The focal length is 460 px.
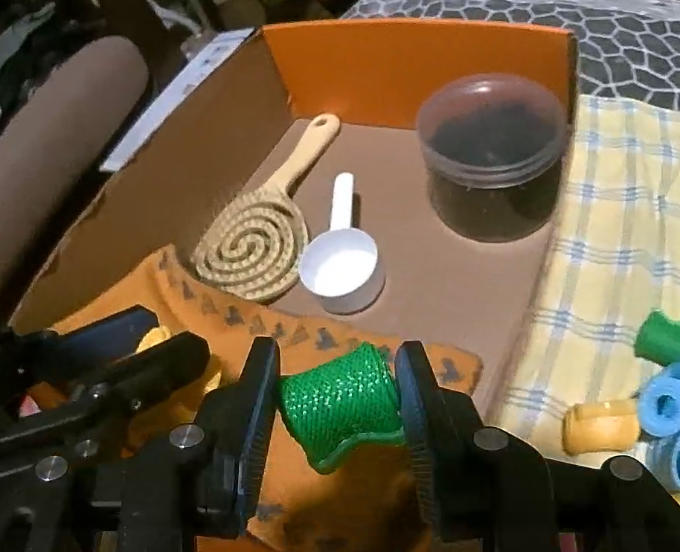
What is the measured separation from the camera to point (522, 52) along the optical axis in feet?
0.751

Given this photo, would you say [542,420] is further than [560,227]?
No

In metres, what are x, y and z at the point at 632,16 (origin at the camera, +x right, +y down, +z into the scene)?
(0.294, -0.248, 0.332)

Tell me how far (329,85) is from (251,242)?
0.138 meters

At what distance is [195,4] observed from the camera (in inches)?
40.99

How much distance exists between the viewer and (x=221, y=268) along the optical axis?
0.965ft

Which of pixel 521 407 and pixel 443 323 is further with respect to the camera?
pixel 443 323

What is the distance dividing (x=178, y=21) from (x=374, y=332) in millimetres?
1078

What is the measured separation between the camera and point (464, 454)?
0.079 metres

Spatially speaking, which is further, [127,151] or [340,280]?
[127,151]

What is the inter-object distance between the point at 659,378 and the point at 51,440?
0.737 feet

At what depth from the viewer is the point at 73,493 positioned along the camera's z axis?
2.62 inches

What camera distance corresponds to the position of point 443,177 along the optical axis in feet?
0.779

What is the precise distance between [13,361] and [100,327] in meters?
0.041

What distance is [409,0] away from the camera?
17.87 inches

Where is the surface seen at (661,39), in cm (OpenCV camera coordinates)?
(30.2, -21.1, 30.5)

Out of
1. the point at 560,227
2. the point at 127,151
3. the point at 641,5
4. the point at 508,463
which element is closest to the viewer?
the point at 508,463

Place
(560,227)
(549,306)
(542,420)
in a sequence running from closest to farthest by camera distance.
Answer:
(542,420) < (549,306) < (560,227)

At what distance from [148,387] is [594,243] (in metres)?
0.239

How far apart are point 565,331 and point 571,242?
0.057 m

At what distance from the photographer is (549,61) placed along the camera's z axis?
224mm

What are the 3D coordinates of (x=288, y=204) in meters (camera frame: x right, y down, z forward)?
(-0.035, -0.048, 0.306)

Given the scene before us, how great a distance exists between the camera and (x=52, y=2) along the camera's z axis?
2.146 ft
